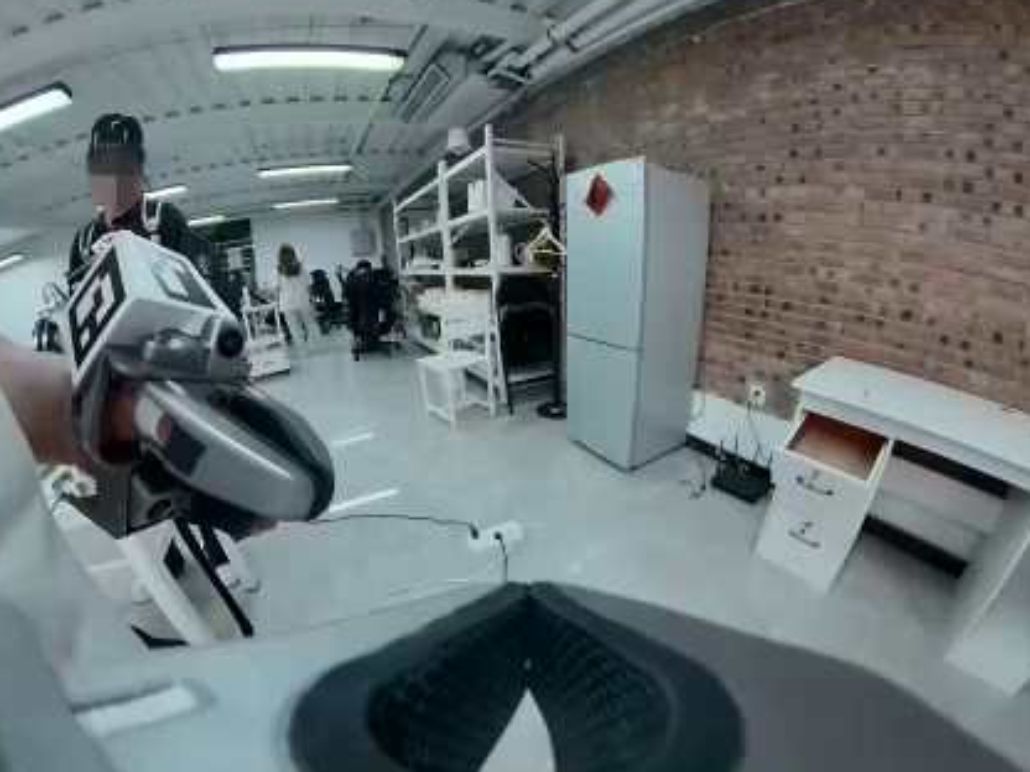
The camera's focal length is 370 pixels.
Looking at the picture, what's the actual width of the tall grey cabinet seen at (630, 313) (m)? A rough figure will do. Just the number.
0.74
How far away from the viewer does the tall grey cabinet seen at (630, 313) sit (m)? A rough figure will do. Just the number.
1.69
